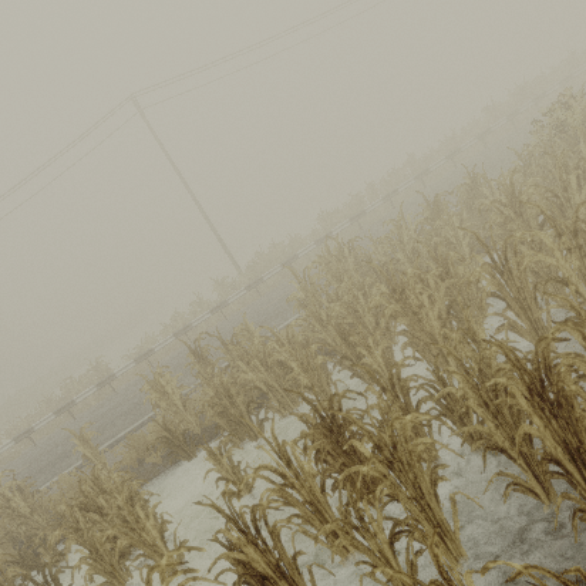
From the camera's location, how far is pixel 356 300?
8.23 metres

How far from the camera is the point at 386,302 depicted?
6.99 metres

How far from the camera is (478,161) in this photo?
69.2 feet

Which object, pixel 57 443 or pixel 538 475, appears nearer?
pixel 538 475

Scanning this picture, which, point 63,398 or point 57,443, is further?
point 63,398

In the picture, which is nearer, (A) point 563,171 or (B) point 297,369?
(B) point 297,369

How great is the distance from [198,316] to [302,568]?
18.0m

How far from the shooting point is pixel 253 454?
8.59m

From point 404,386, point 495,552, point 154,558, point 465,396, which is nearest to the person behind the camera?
point 495,552

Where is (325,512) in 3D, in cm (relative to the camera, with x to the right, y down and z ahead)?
(33, 232, 460)

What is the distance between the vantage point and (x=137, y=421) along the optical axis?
42.0ft

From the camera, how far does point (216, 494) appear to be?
8012 mm

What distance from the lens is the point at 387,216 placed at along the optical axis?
21.5 metres

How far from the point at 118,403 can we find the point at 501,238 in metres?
13.6

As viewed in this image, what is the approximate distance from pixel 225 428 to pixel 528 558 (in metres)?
5.73

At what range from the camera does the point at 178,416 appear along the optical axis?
31.5 feet

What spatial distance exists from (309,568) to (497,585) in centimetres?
157

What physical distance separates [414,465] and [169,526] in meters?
6.06

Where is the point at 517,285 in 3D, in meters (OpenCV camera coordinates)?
(2.82, -0.06, 5.98)

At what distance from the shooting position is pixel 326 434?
4978mm

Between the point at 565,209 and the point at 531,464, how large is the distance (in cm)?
483

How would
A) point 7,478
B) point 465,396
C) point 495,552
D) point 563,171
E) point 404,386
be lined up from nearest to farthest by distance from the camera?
point 495,552 → point 465,396 → point 404,386 → point 563,171 → point 7,478
